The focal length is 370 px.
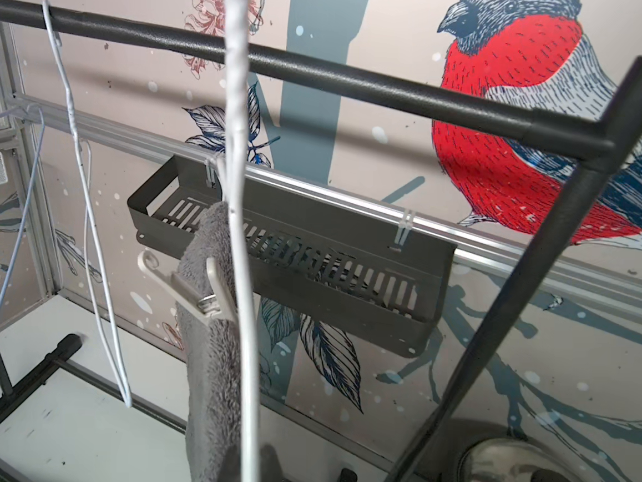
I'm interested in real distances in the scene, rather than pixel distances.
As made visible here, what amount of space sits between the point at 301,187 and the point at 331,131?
0.085 meters

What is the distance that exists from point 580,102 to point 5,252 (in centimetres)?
100.2

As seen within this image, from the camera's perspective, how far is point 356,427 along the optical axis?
2.341 ft

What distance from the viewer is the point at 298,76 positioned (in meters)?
0.234

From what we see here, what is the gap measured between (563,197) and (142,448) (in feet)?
2.112

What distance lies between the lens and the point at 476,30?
44.0cm

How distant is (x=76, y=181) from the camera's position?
0.693 m

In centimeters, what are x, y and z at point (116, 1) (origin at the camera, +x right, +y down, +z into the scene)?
(-31.2, -34.0, 52.7)

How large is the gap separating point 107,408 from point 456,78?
714 mm

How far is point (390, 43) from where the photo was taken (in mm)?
466

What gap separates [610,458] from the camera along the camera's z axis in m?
0.581

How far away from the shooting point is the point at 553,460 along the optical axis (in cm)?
53.6

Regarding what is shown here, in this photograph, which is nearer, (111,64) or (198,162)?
(198,162)

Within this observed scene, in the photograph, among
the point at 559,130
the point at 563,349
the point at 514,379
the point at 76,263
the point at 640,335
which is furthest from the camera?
the point at 76,263

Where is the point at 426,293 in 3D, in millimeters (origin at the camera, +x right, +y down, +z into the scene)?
(121, 60, 485)

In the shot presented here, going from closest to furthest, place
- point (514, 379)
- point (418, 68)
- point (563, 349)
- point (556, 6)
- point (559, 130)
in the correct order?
1. point (559, 130)
2. point (556, 6)
3. point (418, 68)
4. point (563, 349)
5. point (514, 379)

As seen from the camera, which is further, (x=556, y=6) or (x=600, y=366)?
(x=600, y=366)

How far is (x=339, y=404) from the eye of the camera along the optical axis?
707 millimetres

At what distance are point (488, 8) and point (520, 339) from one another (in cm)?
38.1

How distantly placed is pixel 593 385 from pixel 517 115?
1.545 feet

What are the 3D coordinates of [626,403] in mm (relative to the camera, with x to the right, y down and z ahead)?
(371, 191, 546)

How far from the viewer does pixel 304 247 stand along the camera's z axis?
0.516m

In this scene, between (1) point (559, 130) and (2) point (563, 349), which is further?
(2) point (563, 349)
